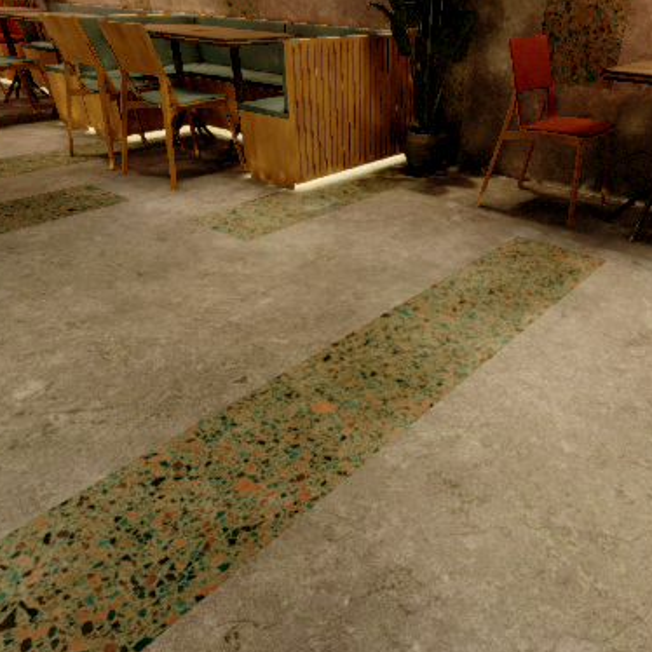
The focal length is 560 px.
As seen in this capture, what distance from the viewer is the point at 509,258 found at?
272 cm

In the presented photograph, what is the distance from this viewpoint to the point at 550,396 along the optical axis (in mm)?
1730

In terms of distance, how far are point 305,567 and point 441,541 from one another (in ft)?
1.07

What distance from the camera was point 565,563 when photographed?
3.84 ft

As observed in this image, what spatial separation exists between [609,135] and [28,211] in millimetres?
3285

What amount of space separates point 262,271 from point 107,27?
1.94 metres

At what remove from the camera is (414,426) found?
1.63 metres

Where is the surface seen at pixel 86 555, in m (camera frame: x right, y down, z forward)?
(-0.54, 0.53, 1.29)

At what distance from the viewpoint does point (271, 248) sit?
2894 millimetres

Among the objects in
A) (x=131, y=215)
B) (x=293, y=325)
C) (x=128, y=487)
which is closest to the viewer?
(x=128, y=487)

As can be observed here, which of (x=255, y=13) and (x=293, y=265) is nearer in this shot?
(x=293, y=265)

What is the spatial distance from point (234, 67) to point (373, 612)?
154 inches

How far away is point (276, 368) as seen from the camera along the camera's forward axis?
1941 millimetres

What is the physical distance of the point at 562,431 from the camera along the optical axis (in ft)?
5.17

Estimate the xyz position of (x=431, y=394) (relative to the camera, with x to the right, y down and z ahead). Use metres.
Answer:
(0.35, 0.23, 1.77)

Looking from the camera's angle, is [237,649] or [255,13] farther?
[255,13]

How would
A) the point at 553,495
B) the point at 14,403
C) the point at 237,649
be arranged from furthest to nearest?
the point at 14,403, the point at 553,495, the point at 237,649

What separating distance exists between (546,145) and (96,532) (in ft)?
11.5

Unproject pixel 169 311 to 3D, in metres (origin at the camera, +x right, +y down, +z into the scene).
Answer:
(-0.60, -0.04, 2.34)

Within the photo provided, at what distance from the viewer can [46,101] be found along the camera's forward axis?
21.2 feet

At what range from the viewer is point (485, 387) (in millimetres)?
1788

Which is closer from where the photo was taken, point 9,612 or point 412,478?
point 9,612

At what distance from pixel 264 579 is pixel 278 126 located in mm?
3006
